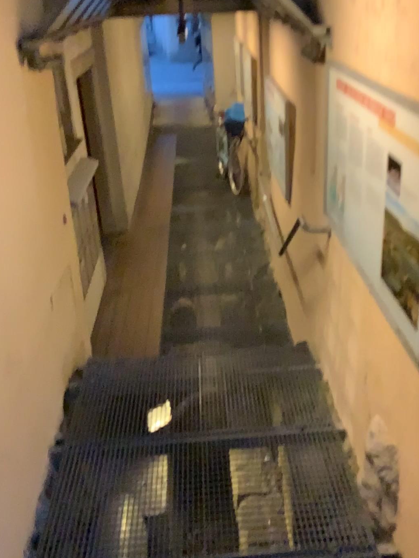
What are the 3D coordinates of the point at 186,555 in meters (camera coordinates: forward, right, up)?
(2.98, -0.11, -1.29)

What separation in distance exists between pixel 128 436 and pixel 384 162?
2223 mm

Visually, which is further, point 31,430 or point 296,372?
point 296,372

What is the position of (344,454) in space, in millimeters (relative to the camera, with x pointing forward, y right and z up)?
(3594, 769, -997)

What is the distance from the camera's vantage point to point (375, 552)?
290cm

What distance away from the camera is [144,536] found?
10.2ft

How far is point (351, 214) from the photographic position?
3231 millimetres

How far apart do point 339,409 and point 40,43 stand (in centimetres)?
284

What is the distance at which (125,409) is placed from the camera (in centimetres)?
407

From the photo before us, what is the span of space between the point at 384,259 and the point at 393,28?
92 cm

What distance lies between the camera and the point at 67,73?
4563mm

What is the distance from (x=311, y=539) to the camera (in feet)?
9.86

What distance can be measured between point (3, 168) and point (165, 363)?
1.88 meters

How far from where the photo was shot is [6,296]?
10.6ft

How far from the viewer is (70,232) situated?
15.7ft

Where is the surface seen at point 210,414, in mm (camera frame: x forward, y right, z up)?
(3959, 10, -843)

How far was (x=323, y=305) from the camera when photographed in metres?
4.22

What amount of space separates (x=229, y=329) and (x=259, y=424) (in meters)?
1.22

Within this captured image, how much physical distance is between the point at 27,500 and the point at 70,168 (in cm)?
252
